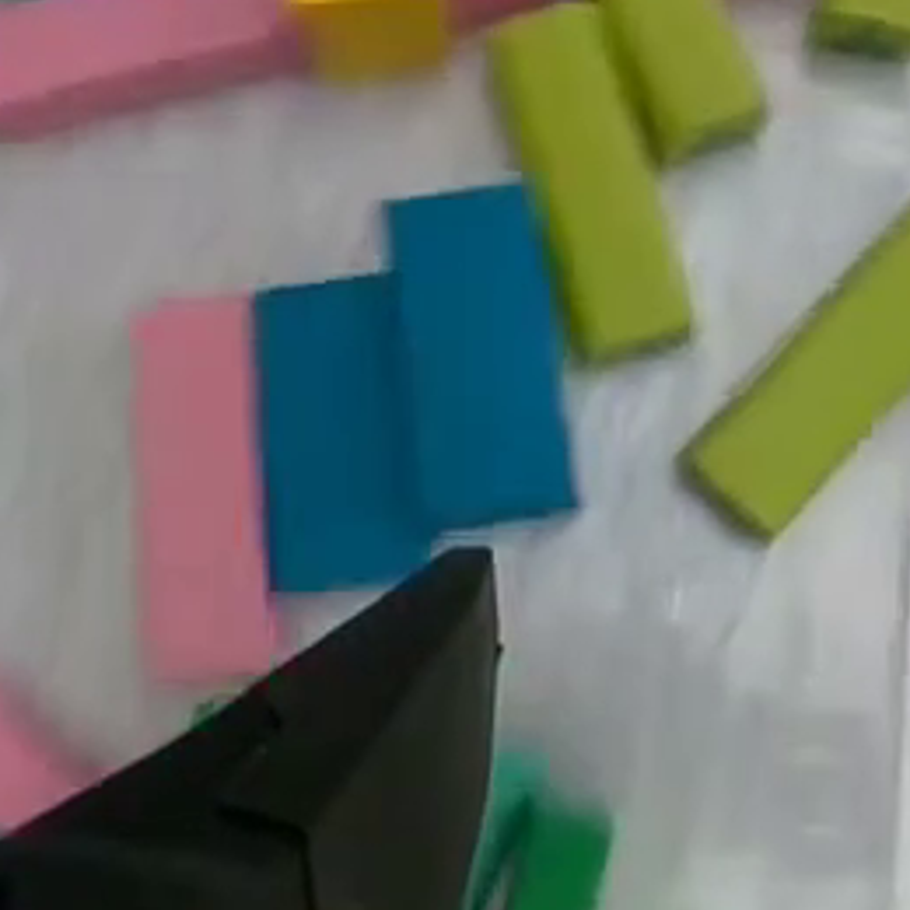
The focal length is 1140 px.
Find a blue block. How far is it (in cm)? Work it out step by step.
Position in the image: (351, 533)
Opposite edges: (318, 285), (356, 587)
Span in the image = √((356 - 318)² + (587 - 285)²) = 304 px
Actual span ≈ 6.1 cm
Depth = focal length · actual span / span in the image = 1140 · 6.1 / 304 = 22.9 cm
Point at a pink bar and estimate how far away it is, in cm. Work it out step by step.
Position in the image: (204, 579)
Opposite edges: (194, 300), (210, 685)
Span in the image = √((210 - 194)² + (685 - 300)²) = 385 px
Actual span ≈ 7.6 cm
Depth = focal length · actual span / span in the image = 1140 · 7.6 / 385 = 22.5 cm
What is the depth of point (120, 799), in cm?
6.1
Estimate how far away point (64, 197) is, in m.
0.250
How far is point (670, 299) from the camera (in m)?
0.229
